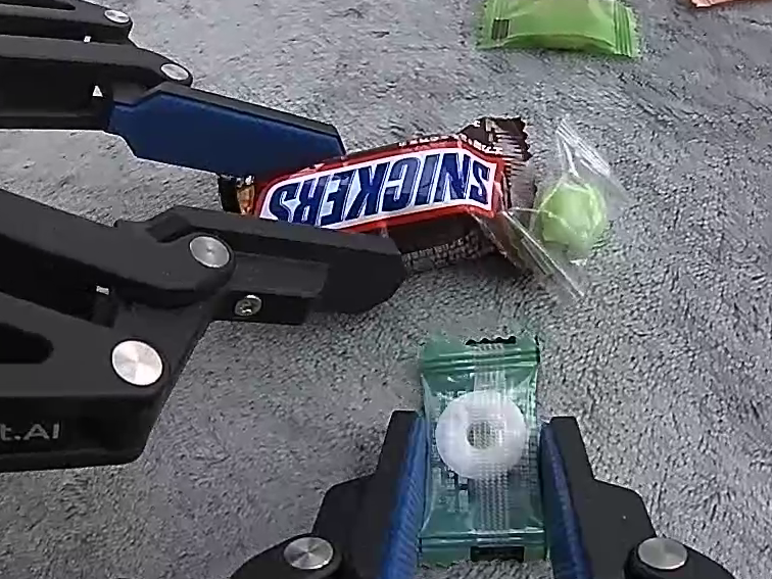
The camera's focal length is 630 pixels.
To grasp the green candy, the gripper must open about 17mm.
